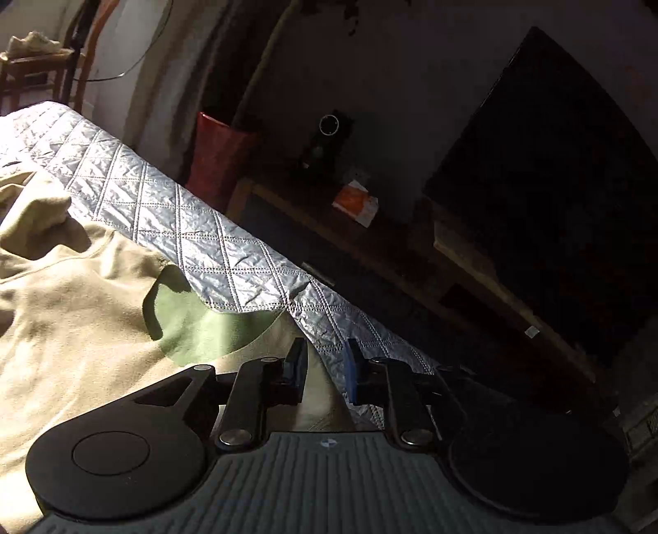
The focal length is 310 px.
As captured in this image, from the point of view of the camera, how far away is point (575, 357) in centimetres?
76.4

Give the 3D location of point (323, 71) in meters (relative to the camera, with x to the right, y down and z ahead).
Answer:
(-0.018, -0.641, 0.808)

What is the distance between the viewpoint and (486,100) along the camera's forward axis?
25.28 inches

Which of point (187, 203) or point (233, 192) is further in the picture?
point (233, 192)

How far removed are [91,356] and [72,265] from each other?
93 millimetres

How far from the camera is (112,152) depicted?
13.77 inches

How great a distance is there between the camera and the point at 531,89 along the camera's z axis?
22.63 inches

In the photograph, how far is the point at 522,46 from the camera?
0.52m

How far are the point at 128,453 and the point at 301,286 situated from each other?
30.3cm

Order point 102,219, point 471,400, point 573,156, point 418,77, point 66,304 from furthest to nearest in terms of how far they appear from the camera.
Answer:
point 418,77 → point 573,156 → point 102,219 → point 66,304 → point 471,400

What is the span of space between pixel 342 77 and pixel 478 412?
38.80 inches

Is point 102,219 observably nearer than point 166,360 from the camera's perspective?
No

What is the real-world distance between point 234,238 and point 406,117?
2.401 ft

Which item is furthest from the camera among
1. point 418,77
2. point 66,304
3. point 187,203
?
point 418,77

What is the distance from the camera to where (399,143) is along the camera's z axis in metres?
0.87

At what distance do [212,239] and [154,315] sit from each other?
0.13 meters

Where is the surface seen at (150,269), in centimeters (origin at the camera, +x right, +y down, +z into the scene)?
(-16.6, -0.6, 25.2)

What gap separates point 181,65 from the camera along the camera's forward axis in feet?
2.43

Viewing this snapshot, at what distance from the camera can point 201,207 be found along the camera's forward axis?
0.36 m

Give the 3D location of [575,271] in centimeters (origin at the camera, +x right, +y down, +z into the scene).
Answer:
(80.9, -1.5, 76.4)

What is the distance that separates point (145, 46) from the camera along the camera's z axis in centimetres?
64.9

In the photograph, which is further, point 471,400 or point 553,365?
point 553,365
